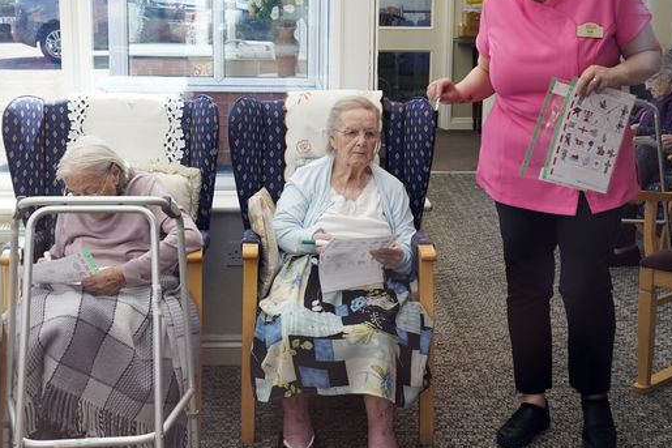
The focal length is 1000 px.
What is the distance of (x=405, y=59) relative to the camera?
29.1 feet

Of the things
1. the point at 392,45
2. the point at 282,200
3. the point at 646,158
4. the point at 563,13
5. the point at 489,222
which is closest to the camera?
the point at 563,13

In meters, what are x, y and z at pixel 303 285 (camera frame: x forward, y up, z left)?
(2.72, -0.17, 0.09)

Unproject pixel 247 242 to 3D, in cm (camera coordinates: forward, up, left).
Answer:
(276, -5, 24)

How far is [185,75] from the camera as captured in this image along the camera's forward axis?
3.52m

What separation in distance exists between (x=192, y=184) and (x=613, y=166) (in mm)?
1206

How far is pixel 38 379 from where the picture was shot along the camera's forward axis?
8.04ft

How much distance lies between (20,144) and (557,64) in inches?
61.7

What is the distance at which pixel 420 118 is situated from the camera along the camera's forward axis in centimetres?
307

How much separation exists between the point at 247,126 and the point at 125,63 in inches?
25.9

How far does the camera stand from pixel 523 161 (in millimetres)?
2540

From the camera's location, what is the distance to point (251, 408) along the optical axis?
275cm

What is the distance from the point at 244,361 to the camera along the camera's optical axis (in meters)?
2.72

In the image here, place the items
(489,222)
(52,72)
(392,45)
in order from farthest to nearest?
1. (392,45)
2. (489,222)
3. (52,72)

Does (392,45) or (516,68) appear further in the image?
(392,45)

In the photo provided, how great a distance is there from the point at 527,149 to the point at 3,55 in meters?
1.94

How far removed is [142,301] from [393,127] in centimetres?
97

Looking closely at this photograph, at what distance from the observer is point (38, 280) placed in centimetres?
254

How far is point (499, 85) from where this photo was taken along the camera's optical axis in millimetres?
2571

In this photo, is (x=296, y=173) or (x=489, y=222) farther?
(x=489, y=222)

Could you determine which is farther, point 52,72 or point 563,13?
point 52,72

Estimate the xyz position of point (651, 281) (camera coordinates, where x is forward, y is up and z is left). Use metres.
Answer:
(3.05, -0.18, -0.96)

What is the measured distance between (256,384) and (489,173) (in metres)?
0.83
